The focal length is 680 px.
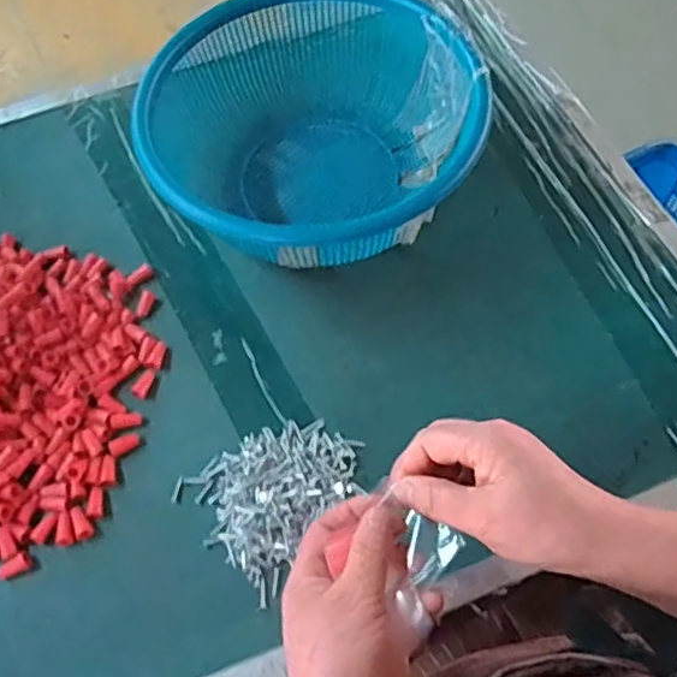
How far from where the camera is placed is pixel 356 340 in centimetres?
57.0

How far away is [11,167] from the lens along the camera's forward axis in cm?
67.4

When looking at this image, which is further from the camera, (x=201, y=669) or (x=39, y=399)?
(x=39, y=399)

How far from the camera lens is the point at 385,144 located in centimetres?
66.1

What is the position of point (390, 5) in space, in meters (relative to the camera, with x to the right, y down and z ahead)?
(0.047, -0.301, 0.610)

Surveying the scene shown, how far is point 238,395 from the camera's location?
0.552 meters

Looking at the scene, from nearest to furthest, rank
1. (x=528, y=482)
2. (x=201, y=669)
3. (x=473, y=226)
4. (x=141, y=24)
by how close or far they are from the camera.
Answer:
(x=528, y=482), (x=201, y=669), (x=473, y=226), (x=141, y=24)

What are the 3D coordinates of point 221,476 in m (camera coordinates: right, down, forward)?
(-0.088, 0.104, 0.513)

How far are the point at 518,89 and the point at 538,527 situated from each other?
1.619 ft

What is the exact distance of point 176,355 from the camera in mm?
569

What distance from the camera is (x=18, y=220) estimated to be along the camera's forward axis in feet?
2.109

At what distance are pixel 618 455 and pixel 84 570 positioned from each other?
40.5 cm

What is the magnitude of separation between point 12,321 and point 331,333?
26.1 cm

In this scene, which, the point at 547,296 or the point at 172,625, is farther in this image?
the point at 547,296

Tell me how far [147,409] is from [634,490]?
14.98 inches

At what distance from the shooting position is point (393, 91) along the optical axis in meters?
0.653

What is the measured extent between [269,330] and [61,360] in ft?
0.565

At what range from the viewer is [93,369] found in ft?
1.813

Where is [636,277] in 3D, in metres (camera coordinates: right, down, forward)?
(0.254, -0.052, 0.584)

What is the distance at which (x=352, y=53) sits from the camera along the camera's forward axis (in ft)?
2.152

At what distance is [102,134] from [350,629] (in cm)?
55.5

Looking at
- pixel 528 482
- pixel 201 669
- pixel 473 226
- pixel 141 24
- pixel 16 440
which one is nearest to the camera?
pixel 528 482

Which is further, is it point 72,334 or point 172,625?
point 72,334
